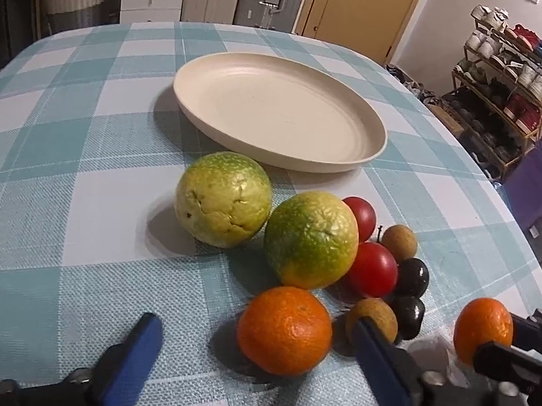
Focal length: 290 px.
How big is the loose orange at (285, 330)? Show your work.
Real span: about 4.0 cm
Opposite edges: (257, 366), (314, 296)
Span in pixels = sqrt((314 - 257)^2 + (366 - 296)^2) = 90 px
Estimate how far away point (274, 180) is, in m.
0.211
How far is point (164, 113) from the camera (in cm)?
23.2
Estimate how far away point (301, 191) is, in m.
0.212
